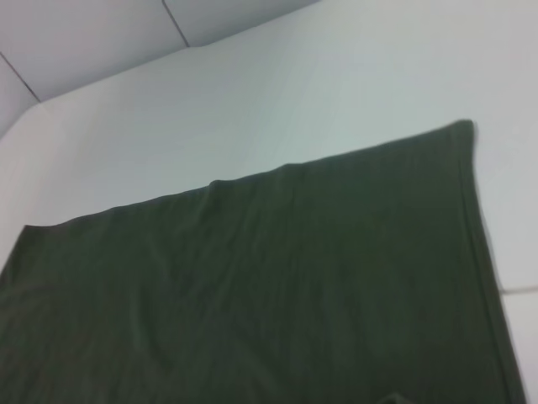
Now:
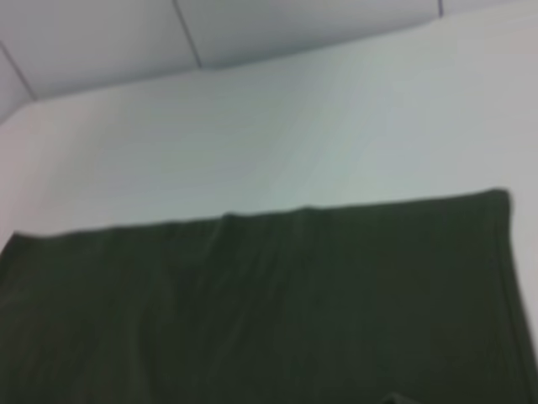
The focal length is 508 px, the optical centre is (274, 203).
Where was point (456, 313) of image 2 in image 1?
[421, 243]
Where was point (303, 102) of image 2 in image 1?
[283, 67]
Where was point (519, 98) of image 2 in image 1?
[486, 32]
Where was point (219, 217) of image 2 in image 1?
[207, 186]
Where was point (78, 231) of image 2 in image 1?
[82, 217]
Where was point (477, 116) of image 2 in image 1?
[446, 56]
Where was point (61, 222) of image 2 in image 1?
[67, 211]
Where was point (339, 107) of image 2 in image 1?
[316, 67]
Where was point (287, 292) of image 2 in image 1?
[268, 246]
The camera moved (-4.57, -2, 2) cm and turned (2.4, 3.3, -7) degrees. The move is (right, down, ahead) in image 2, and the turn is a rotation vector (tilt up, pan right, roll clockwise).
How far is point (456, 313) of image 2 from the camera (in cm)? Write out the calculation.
Match in image 1: (421, 243)
Lens distortion: small
Corrected for the turn = (421, 243) rotated by (-2.4, -3.3, 7) degrees = (383, 279)
Disparity in x = 383 − 456 = -73 px
Pixels from centre = 383 − 274 = 109 px
Depth = (focal length × move right − pixels from centre × move ahead) / disparity = (508 × (-4.57) − 109 × 2) / (-73) = (-2321.56 − 218) / (-73) = -2539.56 / (-73) = 34.8 cm
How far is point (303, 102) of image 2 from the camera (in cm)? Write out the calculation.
Match in image 1: (283, 67)
Lens distortion: small
Corrected for the turn = (283, 67) rotated by (-2.4, -3.3, 7) degrees = (269, 90)
Disparity in x = 269 − 303 = -34 px
Pixels from centre = 269 − 274 = -5 px
Depth = (focal length × move right − pixels from centre × move ahead) / disparity = (508 × (-4.57) − (-5) × 2) / (-34) = (-2321.56 − (-10)) / (-34) = -2311.56 / (-34) = 68.0 cm
